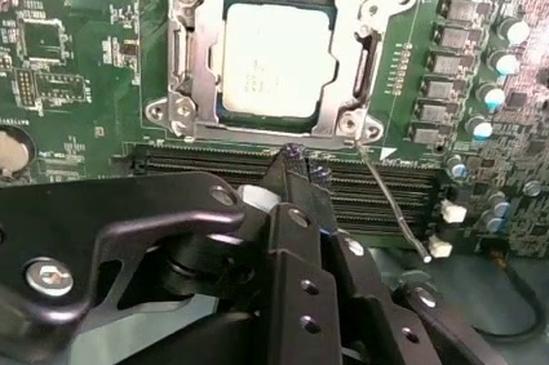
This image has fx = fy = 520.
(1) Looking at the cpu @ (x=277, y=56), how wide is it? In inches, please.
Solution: 1.7 in
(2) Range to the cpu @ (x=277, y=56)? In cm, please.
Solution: 19.8 cm
